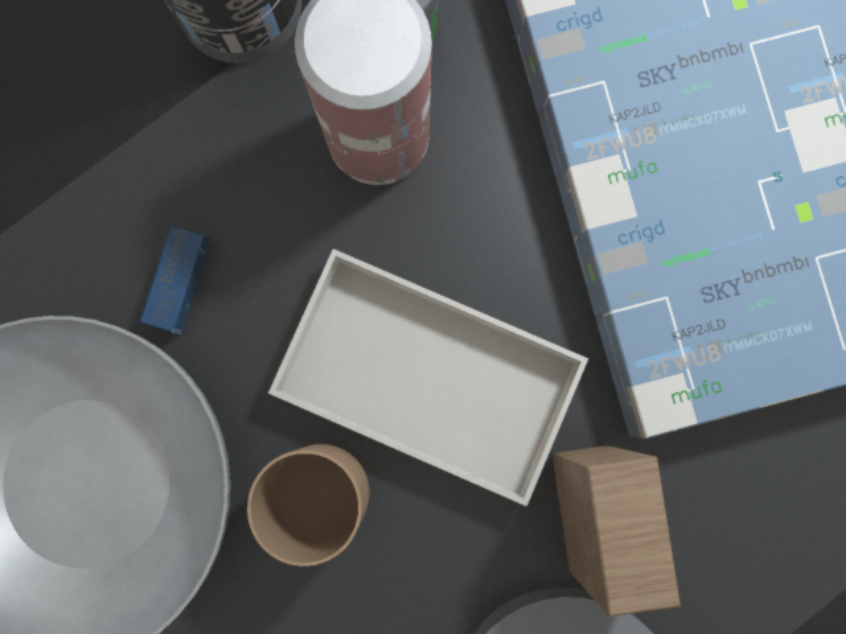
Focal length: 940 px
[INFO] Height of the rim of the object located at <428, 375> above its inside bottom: 0.02 metres
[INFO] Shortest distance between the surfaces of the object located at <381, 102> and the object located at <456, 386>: 0.04 metres
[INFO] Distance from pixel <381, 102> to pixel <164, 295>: 0.17 metres
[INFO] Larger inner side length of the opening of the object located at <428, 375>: 0.13 metres
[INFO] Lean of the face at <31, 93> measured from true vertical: 90 degrees
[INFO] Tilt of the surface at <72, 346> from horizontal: 46 degrees
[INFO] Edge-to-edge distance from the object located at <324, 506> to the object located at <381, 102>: 0.14 metres
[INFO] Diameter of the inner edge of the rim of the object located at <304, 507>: 0.05 metres
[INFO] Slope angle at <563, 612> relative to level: 0 degrees
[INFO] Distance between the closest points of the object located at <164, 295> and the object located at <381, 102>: 0.08 metres
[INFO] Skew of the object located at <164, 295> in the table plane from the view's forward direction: 15 degrees
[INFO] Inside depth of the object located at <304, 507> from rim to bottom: 0.06 metres
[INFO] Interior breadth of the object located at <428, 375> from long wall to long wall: 0.07 metres
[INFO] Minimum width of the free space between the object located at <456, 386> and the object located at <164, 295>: 0.06 metres
